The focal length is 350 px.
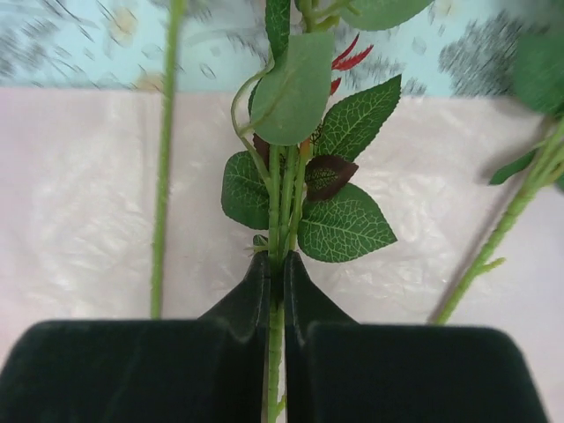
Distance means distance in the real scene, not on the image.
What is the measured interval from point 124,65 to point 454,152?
0.589 ft

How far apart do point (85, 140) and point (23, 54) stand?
56mm

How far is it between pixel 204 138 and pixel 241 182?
0.06 m

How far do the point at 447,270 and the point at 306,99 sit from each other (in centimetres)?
13.3

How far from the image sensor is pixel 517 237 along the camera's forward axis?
0.18 m

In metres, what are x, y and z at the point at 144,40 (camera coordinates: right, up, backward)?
(-0.073, 0.092, -0.180)

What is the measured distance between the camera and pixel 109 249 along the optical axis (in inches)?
7.46

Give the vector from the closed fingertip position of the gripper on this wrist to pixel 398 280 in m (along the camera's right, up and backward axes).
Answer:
(0.065, -0.016, -0.038)

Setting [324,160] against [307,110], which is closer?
[307,110]

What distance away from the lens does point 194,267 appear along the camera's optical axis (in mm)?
189

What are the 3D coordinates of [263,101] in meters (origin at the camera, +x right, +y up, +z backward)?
(-0.006, 0.036, -0.109)

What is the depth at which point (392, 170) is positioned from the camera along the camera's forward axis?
182 mm

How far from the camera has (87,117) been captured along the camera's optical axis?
18.3 centimetres

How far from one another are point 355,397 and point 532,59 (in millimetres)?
189

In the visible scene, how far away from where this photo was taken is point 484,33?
17.5 centimetres

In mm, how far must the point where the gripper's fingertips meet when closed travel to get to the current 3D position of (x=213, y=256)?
53

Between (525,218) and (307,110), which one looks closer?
(307,110)

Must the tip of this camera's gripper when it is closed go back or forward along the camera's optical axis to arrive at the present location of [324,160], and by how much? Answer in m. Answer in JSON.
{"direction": "back", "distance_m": 0.018}

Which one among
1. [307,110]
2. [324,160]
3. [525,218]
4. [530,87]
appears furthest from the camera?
[525,218]

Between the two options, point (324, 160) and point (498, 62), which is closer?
point (324, 160)

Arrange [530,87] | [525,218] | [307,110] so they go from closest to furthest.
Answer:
[307,110], [530,87], [525,218]

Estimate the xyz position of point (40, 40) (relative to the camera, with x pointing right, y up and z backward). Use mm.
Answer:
(-128, 92, -181)

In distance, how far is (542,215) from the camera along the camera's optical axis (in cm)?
18.2

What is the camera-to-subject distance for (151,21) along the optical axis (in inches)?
7.05

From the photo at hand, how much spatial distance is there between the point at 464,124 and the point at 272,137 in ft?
0.40

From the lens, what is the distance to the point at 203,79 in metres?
0.18

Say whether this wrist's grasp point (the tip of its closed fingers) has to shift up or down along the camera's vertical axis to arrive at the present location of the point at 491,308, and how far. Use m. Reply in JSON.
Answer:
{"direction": "down", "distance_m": 0.032}
